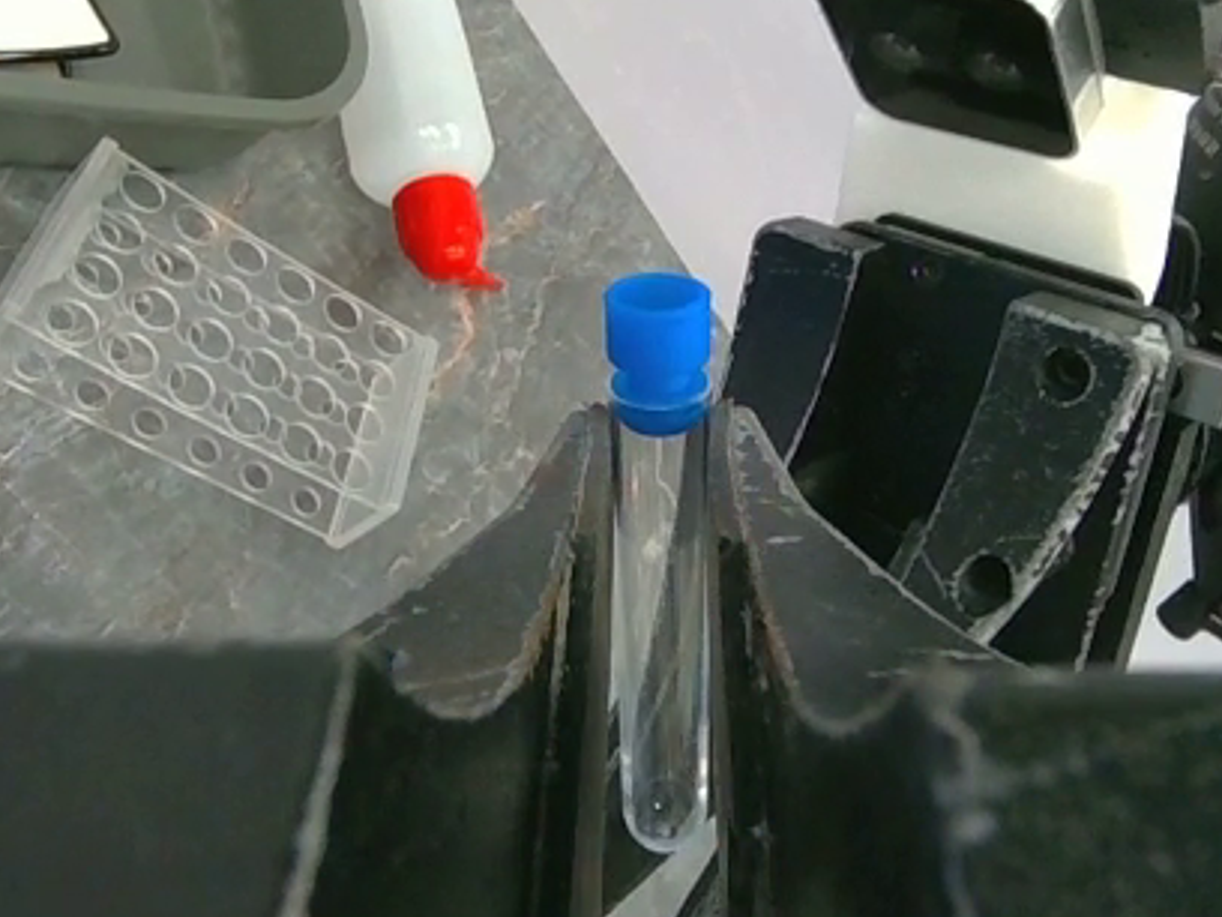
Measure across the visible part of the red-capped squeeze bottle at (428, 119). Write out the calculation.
Physical size ≈ 5.8 cm
Opposite edges: (342, 123), (486, 117)
Apparent size = √((486 - 342)² + (123 - 117)²) = 144 px
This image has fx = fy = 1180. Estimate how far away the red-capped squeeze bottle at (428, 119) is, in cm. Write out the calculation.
Distance from the camera = focal length × physical size / apparent size = 1180 × 5.8 / 144 = 47.5 cm
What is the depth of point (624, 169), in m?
0.703
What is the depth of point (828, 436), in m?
0.195
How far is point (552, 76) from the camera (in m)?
0.652
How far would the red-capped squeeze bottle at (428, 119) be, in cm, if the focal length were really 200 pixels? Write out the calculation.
Distance from the camera = focal length × physical size / apparent size = 200 × 5.8 / 144 = 8.1 cm
